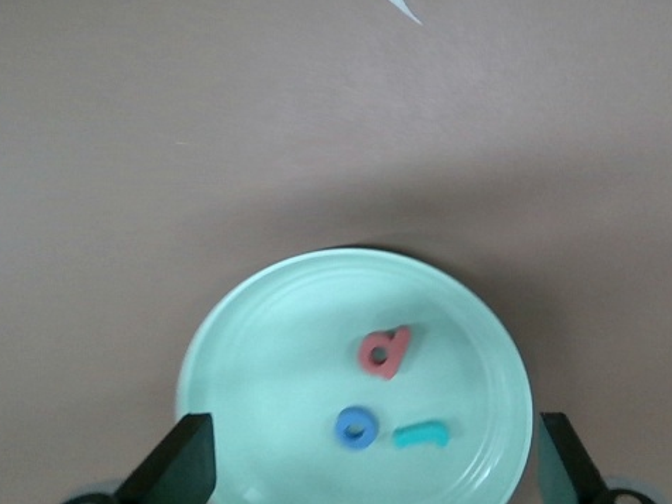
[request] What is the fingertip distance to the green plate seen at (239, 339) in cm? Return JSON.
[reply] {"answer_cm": 17}
